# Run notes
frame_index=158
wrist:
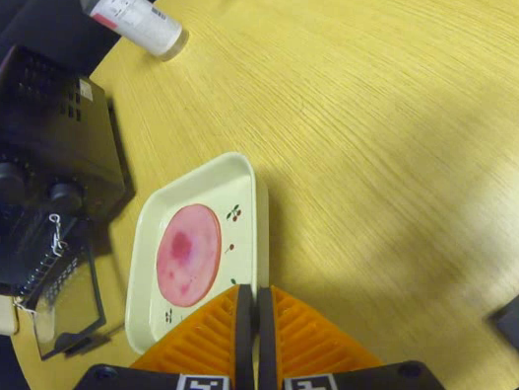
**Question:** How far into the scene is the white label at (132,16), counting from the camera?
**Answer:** 0.312 m.

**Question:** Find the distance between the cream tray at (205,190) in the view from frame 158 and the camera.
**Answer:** 0.227 m.

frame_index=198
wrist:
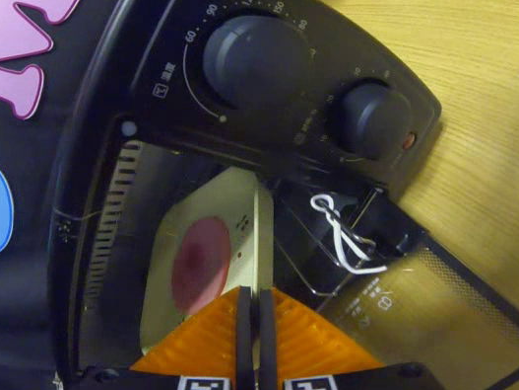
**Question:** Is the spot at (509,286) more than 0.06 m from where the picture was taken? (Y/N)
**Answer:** Y.

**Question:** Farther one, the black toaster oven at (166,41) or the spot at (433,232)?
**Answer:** The spot at (433,232).

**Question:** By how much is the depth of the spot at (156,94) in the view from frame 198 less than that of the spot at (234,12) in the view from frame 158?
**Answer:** 0.246 m.

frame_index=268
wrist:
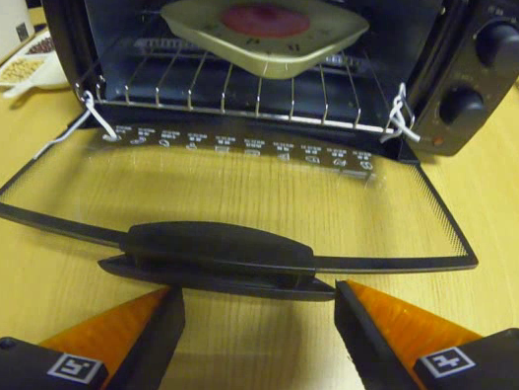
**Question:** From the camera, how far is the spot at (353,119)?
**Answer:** 0.232 m.

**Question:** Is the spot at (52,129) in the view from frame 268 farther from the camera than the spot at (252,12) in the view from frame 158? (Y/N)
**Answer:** N.

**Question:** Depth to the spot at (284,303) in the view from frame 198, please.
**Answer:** 0.128 m.

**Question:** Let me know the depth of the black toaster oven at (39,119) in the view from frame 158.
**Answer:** 0.261 m.

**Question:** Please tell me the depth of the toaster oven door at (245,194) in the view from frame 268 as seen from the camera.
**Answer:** 0.237 m.

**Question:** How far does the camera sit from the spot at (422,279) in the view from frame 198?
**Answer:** 0.178 m.

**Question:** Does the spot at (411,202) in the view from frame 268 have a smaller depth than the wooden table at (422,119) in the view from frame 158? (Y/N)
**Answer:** N.

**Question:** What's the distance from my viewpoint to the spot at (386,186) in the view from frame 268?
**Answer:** 0.252 m.

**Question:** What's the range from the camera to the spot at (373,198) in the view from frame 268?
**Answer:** 0.245 m.

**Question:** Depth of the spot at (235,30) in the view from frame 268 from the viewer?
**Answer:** 0.201 m.

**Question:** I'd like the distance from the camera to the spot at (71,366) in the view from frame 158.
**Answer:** 0.351 m.

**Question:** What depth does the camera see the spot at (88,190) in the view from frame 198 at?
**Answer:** 0.101 m.

